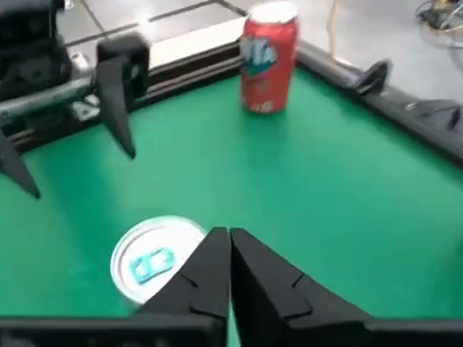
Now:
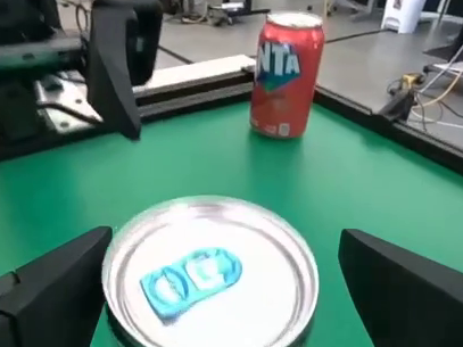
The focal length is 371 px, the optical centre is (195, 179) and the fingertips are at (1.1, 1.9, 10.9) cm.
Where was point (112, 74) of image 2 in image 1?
[113, 109]
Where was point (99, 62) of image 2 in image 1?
[104, 100]
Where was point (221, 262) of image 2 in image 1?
[166, 255]
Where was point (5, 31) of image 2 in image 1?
[38, 85]
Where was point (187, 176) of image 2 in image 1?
[186, 156]
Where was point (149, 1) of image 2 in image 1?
[138, 44]
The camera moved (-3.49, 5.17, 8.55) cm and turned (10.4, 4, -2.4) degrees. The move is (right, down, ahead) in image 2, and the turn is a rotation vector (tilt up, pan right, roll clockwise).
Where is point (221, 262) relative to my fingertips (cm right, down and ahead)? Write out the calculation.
Match in image 1: (166, 255)
Lens distortion: small
With the camera's turn undone = (166, 255) rotated by (-10.4, -4, 2.4) degrees = (132, 328)
Parallax in x = 132 - 221 = -89 px
Pixels from centre = 132 - 195 = -63 px
Depth = (focal length × move right - pixels from centre × move ahead) / parallax = (371 × (-3.49) - (-63) × 8.55) / (-89) = (-1294.79 - (-538.65)) / (-89) = -756.14 / (-89) = 8.5 cm
Right of the camera = (x - centre x) × depth / focal length = (221 - 195) × 8.5 / 371 = 0.6 cm
Down from the camera = (y - centre y) × depth / focal length = (262 - 179) × 8.5 / 371 = 1.9 cm
From the fingertips = (right, down, depth) - fingertips = (0.6, 1.9, 8.5) - (1.1, 1.9, 10.9) = (-0.5, 0.0, -2.4) cm
Between the fingers? yes
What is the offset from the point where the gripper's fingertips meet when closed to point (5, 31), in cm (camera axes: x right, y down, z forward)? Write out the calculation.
Match in image 1: (38, 85)
Lens distortion: small
With the camera's turn undone = (38, 85) rotated by (-10.4, -4, 2.4) degrees = (15, 145)
Parallax in y = 145 - 31 = 114 px
Pixels from centre = 145 - 179 = -34 px
Depth = (focal length × move down - pixels from centre × move ahead) / parallax = (371 × 5.17 - (-34) × 8.55) / 114 = (1918.07 - (-290.7)) / 114 = 2208.77 / 114 = 19.4 cm
Right of the camera ≈ -10.1 cm
Down from the camera ≈ -7.9 cm
From the fingertips = (right, down, depth) - fingertips = (-10.1, -7.9, 19.4) - (1.1, 1.9, 10.9) = (-11.2, -9.8, 8.5) cm
Between the fingers? no
